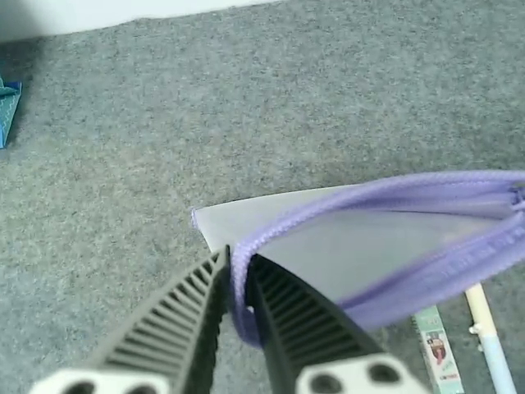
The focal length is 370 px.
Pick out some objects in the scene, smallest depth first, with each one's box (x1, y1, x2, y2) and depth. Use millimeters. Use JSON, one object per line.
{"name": "small green white box", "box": [413, 306, 464, 394], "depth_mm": 257}
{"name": "white blue pen", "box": [465, 284, 517, 394], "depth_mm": 268}

